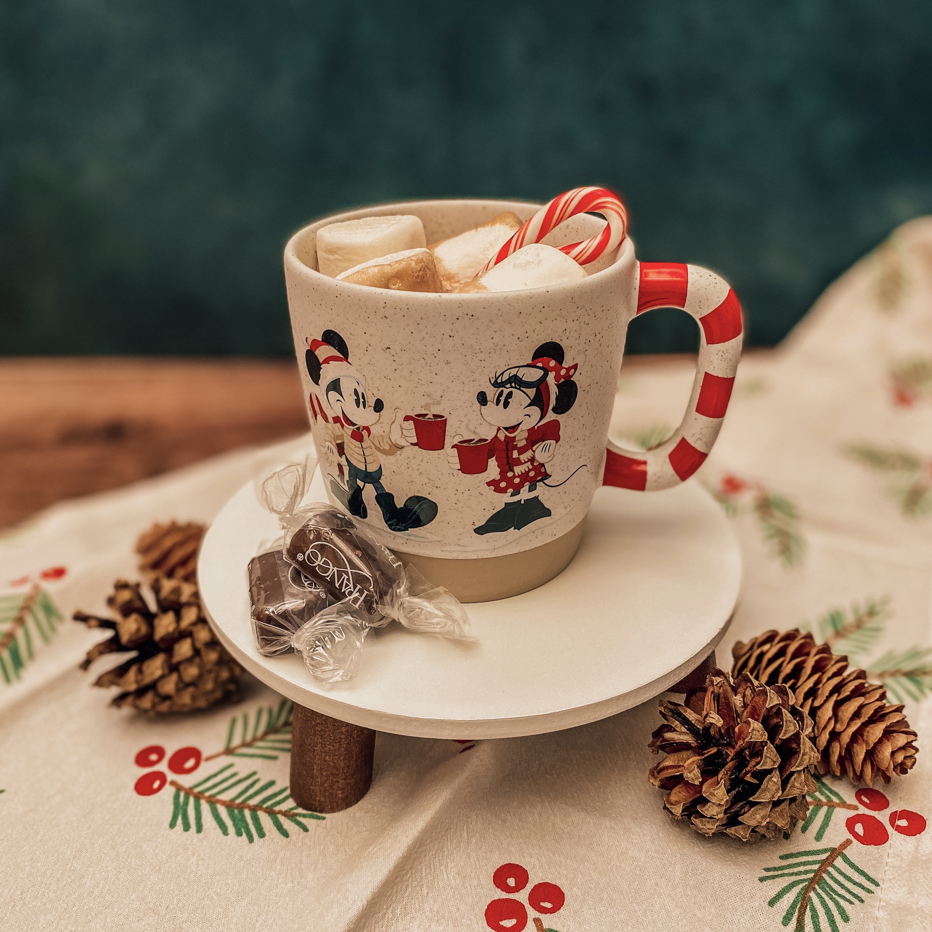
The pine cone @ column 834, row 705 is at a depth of 0.385 meters.
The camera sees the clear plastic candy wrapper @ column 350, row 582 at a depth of 0.368 meters.
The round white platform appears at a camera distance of 0.372 meters.
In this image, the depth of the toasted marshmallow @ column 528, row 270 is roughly 0.360 meters.
